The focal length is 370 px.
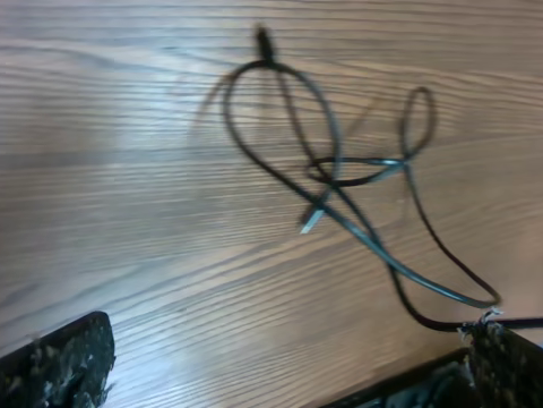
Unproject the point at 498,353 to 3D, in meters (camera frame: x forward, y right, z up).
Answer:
(0.079, 0.052, -0.034)

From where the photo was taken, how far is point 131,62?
27.0cm

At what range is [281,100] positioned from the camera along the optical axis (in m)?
0.321

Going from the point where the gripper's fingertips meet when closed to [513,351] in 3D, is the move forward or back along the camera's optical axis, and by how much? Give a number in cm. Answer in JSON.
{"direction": "back", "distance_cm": 2.1}

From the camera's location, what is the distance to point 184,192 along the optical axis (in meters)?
0.303

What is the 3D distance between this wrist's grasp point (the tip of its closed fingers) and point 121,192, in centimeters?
22.8

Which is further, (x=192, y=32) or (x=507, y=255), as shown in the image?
(x=507, y=255)

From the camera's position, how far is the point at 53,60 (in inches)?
9.93

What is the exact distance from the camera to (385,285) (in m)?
0.414

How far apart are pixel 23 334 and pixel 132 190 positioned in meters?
0.130

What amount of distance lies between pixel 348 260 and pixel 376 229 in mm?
45

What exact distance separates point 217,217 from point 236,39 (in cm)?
14.6

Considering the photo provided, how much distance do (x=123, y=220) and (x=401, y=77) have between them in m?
0.293

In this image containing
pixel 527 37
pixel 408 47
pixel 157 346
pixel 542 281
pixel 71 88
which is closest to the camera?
pixel 71 88

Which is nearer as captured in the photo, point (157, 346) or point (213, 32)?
point (213, 32)

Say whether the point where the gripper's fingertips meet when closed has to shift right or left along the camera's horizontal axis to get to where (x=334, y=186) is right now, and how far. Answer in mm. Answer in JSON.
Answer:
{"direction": "right", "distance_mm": 57}

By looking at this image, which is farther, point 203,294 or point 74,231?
point 203,294

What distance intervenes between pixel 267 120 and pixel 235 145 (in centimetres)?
3.6

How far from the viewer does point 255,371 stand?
366mm

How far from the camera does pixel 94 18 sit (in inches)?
10.10

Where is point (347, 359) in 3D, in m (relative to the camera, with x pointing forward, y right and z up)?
(0.414, 0.087, -0.178)

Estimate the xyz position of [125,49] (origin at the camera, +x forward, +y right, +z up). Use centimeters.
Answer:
(26.7, -10.4, 11.0)

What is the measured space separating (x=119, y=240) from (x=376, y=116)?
10.28 inches

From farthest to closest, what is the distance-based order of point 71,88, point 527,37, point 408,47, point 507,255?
point 507,255 > point 527,37 > point 408,47 > point 71,88

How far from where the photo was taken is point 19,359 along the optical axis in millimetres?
70

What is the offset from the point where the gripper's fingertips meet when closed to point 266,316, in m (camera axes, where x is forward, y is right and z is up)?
(0.263, -0.010, -0.075)

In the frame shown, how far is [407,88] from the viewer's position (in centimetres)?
37.2
